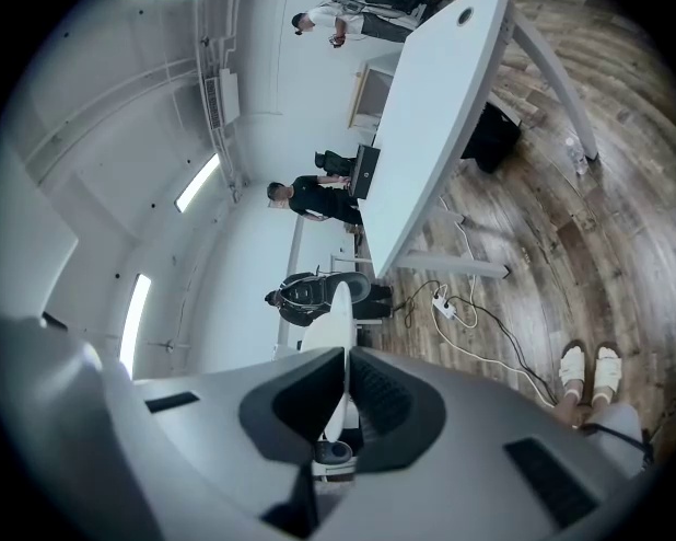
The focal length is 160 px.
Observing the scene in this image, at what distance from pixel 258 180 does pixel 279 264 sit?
7.892 feet

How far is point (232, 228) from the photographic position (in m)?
2.873

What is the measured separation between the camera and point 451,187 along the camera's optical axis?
1012 millimetres

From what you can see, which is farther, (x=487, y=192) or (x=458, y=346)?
(x=458, y=346)

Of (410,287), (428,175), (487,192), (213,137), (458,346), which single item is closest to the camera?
(428,175)

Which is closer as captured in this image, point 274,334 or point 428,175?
point 428,175

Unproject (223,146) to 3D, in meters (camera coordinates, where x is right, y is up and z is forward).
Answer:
(-2.166, 2.301, 2.307)

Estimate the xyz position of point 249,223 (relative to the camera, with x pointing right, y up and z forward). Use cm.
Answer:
(-173.1, 90.2, 297.8)

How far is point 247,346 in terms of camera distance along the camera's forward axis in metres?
2.082

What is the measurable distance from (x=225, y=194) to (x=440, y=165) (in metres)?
3.900

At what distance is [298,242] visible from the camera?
2973 millimetres

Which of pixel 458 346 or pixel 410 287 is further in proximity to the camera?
pixel 410 287

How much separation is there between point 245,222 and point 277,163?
150.1cm

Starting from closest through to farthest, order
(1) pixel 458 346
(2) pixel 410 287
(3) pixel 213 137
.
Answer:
(1) pixel 458 346
(2) pixel 410 287
(3) pixel 213 137

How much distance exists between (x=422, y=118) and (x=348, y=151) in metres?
3.335

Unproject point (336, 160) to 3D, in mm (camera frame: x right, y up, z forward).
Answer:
(-33, 1568, 2097)

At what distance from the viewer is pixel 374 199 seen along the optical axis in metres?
0.610

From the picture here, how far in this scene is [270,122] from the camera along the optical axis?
2386mm

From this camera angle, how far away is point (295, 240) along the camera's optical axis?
2981 mm

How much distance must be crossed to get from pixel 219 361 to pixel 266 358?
0.708m

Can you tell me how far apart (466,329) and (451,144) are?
3.414 ft

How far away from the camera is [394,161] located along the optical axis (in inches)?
17.67

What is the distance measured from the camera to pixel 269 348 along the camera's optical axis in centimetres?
212.5
